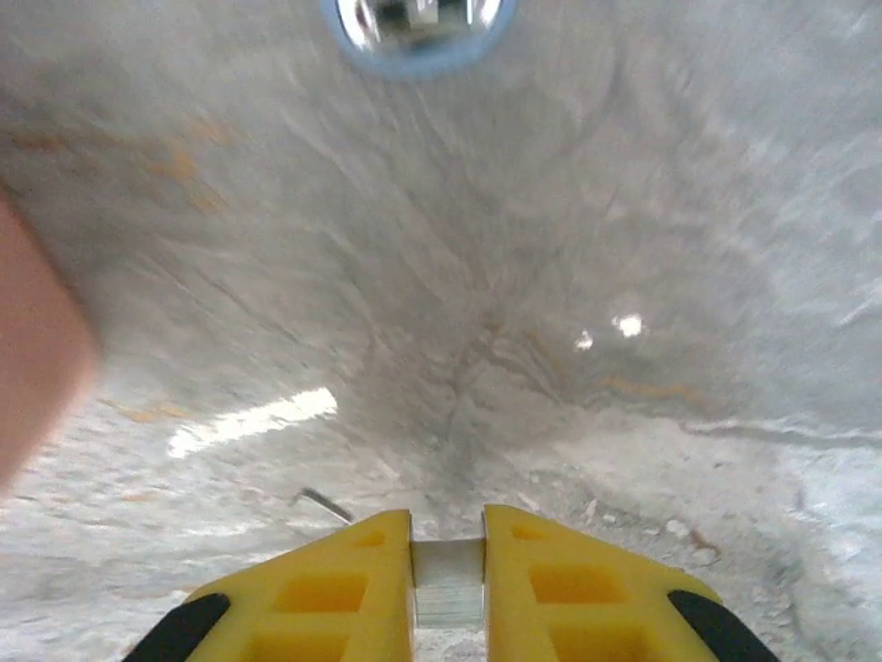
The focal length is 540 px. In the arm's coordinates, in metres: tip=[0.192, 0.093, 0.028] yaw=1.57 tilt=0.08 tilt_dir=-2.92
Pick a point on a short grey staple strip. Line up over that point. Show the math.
Short grey staple strip: at (448, 586)
Spot straight below the gripper: (448, 531)
Error right in the image ≈ 0.000 m
Error up in the image ≈ -0.008 m
Image right, in the arm's axes = (cos(yaw), sin(yaw)) = (cos(1.57), sin(1.57)) = (0.001, 1.000)
Image up, in the arm's axes = (-sin(yaw), cos(yaw)) = (-1.000, 0.001)
Move = error right * image right + error up * image up = 0.000 * (0.001, 1.000) + (-0.008) * (-1.000, 0.001) = (0.008, 0.000) m
Goal = tip + move = (0.192, 0.093) + (0.008, 0.000) = (0.200, 0.093) m
Length of the move = sqrt(0.008^2 + 0.000^2) = 0.008 m
Lined up already (within 0.02 m)? 0.008 < 0.02, so yes
